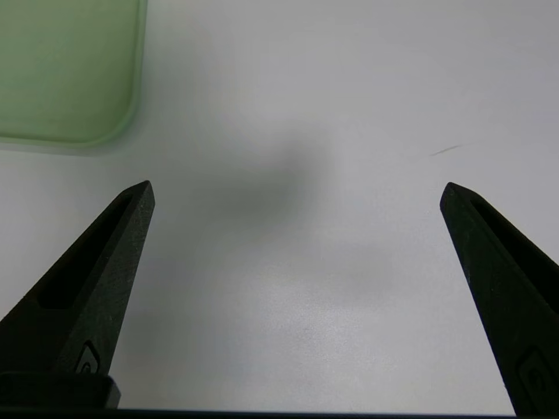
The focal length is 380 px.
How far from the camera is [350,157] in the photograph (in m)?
0.246

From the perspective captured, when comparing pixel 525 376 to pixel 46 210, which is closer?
pixel 525 376

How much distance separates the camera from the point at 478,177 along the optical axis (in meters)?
0.252

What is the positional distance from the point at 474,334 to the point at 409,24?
20.8cm

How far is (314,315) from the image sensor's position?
0.243 meters

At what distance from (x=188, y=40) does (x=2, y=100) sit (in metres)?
0.123

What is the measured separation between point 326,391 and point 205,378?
0.255 feet

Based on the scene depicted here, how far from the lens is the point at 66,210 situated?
23.1 centimetres

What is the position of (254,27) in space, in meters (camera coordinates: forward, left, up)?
(0.242, 0.016, 0.117)

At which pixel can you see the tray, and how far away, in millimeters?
(3,70), 228 millimeters

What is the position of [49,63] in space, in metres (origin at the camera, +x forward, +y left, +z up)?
(0.230, 0.145, 0.092)

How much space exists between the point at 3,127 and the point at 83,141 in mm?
51

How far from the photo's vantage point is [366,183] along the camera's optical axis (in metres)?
0.246

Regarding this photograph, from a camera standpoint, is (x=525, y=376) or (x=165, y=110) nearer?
(x=525, y=376)

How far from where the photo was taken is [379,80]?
248 millimetres

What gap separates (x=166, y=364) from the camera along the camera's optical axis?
0.235m

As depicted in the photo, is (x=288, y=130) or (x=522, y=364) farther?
(x=288, y=130)

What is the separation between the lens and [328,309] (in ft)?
0.798
